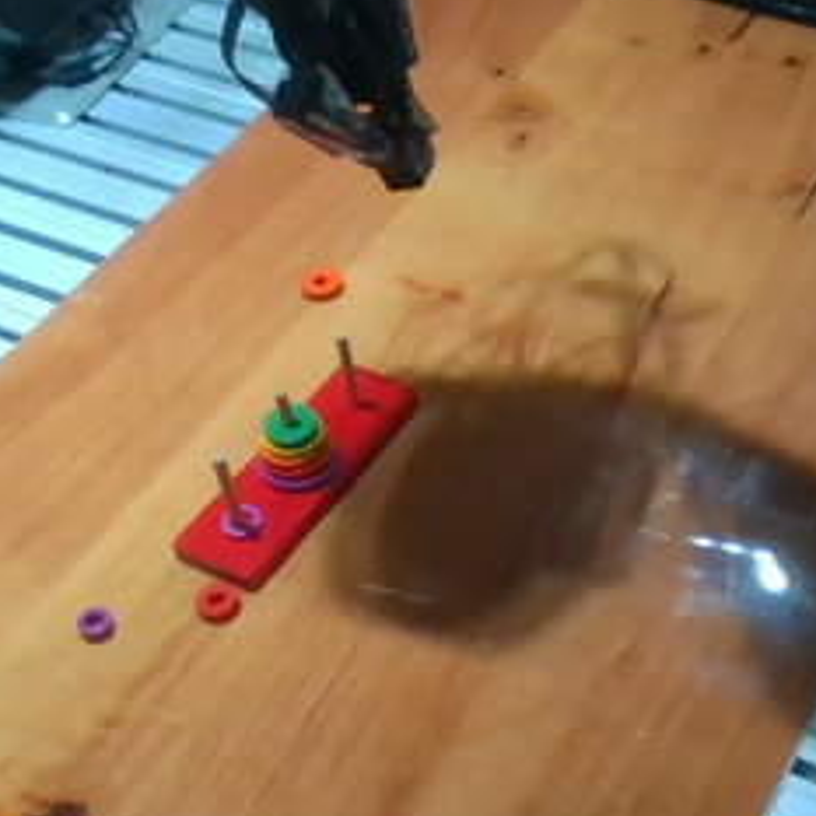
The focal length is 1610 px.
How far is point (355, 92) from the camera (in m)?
0.80
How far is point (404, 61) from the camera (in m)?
0.83
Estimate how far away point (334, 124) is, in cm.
76.5
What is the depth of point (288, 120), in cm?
76.0
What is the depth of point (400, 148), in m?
0.83
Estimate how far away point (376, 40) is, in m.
0.80
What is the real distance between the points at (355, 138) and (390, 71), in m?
0.05
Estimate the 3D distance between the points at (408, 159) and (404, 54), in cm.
5.4
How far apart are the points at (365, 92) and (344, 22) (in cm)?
3.9
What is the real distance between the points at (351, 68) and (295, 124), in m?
0.04
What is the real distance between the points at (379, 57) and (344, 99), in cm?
3.0
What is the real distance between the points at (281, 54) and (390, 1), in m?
0.09
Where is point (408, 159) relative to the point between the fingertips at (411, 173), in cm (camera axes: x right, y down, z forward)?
0.1, -0.2, -2.4
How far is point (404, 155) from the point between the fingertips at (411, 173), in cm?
2.6
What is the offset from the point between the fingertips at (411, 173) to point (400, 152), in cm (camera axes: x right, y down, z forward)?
-0.2, -0.5, -2.7
